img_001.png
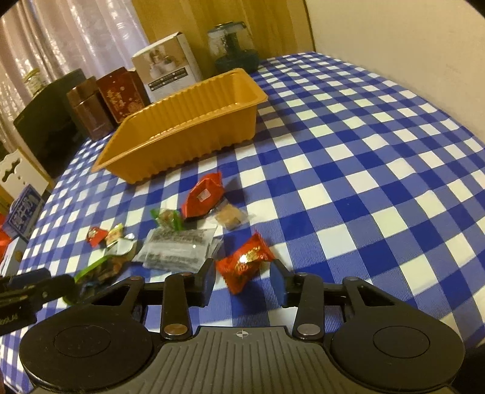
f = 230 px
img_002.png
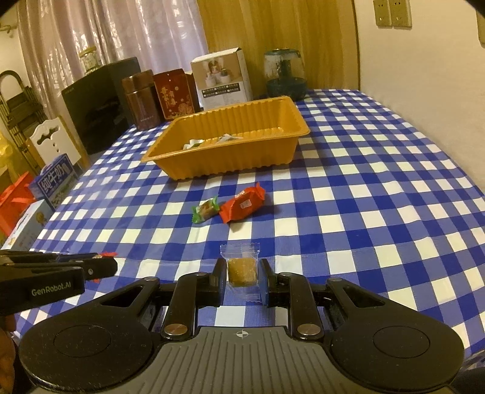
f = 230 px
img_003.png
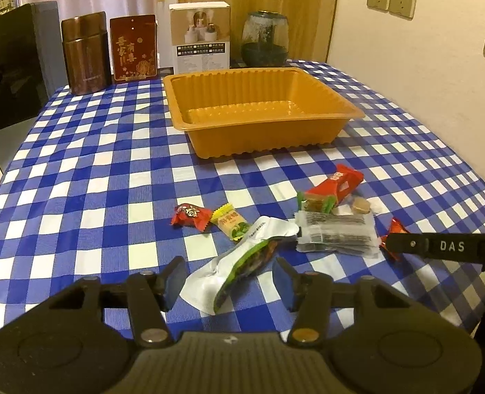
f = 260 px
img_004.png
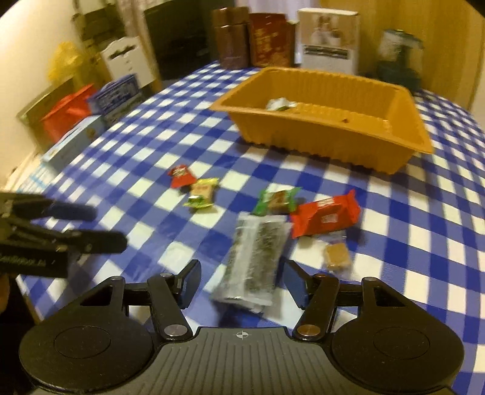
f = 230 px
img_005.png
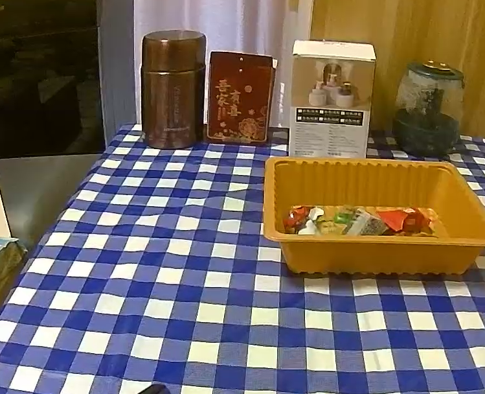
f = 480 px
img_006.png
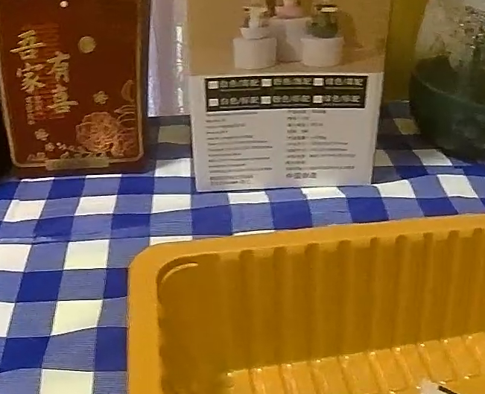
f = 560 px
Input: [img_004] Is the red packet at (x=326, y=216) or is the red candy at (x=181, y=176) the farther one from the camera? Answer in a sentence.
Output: Ranking the red packet at (x=326, y=216) and the red candy at (x=181, y=176) by depth, the farther comes out as the red candy.
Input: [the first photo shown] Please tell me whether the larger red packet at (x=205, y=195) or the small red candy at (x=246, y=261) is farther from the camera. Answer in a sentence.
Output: Of the larger red packet at (x=205, y=195) and the small red candy at (x=246, y=261), the camera is farther from the larger red packet.
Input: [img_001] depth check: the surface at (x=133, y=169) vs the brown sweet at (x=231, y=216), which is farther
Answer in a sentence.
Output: Comparing the surface at (x=133, y=169) with the brown sweet at (x=231, y=216), the object at greater depth is the surface at (x=133, y=169).
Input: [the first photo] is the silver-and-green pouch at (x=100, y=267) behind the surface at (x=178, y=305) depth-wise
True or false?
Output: True.
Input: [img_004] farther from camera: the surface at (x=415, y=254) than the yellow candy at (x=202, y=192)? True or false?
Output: False.
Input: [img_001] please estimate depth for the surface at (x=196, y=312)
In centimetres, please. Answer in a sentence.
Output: The picture puts the surface at (x=196, y=312) at a depth of 17 cm.
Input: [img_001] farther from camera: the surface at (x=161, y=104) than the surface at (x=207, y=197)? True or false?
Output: True.
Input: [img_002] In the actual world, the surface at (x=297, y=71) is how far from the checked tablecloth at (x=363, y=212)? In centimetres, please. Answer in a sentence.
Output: A string stretched from the surface at (x=297, y=71) to the checked tablecloth at (x=363, y=212) would measure 50 cm.
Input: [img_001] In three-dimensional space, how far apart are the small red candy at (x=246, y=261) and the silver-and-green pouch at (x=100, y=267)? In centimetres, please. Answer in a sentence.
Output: The distance from the small red candy at (x=246, y=261) to the silver-and-green pouch at (x=100, y=267) is 16 cm.
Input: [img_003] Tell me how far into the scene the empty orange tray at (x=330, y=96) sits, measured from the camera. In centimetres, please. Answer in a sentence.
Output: Judging by eye, the empty orange tray at (x=330, y=96) is 40 cm from the camera.
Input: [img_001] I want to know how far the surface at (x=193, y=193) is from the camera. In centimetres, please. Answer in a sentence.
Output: The camera is separated from the surface at (x=193, y=193) by 23 cm.
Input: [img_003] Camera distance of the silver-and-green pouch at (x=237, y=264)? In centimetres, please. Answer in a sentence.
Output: Looking through the camera, the silver-and-green pouch at (x=237, y=264) is about 19 cm away.
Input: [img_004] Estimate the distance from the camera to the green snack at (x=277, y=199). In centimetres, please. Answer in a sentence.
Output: The distance between the camera and the green snack at (x=277, y=199) comes out to 22 cm.
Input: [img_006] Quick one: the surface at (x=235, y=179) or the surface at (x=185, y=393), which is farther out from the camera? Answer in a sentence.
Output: Between the surface at (x=235, y=179) and the surface at (x=185, y=393), the one that lies farther from the camera is the surface at (x=235, y=179).
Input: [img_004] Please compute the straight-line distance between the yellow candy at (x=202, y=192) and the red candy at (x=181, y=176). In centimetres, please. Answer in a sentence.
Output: The straight-line distance between the yellow candy at (x=202, y=192) and the red candy at (x=181, y=176) is 4 cm.
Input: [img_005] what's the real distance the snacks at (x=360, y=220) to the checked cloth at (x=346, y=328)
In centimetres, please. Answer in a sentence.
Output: Taking depth into account, the snacks at (x=360, y=220) and the checked cloth at (x=346, y=328) are 18 cm apart.
